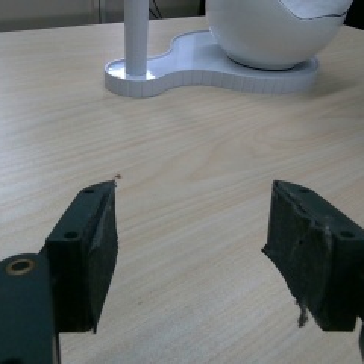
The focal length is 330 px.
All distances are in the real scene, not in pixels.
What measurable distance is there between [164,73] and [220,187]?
0.15 meters

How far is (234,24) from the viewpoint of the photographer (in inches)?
11.95

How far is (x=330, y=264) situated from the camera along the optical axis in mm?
73

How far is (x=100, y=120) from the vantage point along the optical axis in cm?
25.3

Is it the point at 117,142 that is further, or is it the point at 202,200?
the point at 117,142

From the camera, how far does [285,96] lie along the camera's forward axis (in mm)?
325

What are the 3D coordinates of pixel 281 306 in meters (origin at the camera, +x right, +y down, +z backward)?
(0.043, 0.054, -0.145)

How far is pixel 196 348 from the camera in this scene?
0.414ft

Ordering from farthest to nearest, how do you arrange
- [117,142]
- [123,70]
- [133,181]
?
[123,70], [117,142], [133,181]

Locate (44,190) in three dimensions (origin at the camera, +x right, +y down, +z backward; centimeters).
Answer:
(-7.9, 0.5, -18.5)

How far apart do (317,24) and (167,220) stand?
0.761ft

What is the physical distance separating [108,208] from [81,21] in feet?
5.50

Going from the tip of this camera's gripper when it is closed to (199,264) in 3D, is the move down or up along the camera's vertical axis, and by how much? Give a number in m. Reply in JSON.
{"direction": "down", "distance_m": 0.032}

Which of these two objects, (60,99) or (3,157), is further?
(60,99)

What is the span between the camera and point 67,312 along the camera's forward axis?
2.81 inches

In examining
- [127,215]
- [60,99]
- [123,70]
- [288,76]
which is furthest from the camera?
[288,76]

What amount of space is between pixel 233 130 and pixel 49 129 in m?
0.14

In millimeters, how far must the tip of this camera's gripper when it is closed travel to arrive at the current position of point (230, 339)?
59

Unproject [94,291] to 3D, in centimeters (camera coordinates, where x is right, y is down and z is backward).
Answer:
(-2.0, 2.5, -7.5)

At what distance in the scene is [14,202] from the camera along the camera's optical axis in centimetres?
17.4

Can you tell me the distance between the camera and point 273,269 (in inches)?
6.31

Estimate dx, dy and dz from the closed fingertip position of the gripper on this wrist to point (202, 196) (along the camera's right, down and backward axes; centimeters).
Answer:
(0.8, 0.1, -8.2)

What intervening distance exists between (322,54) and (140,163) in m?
0.36

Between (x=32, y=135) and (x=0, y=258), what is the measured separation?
10.8cm

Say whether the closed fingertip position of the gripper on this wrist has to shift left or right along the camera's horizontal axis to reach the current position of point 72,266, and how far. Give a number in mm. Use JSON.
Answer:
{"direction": "left", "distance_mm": 28}

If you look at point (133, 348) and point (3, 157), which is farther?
point (3, 157)

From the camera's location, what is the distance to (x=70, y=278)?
0.07 meters
